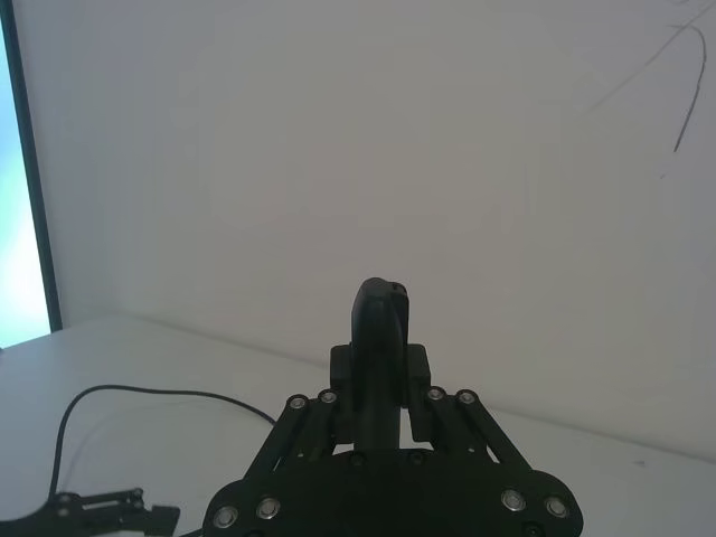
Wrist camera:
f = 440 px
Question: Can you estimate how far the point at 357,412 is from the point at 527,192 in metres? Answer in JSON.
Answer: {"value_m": 0.388}

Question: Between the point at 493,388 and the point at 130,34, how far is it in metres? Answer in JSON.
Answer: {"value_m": 0.705}

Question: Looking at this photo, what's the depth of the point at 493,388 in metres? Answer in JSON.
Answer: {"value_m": 0.538}

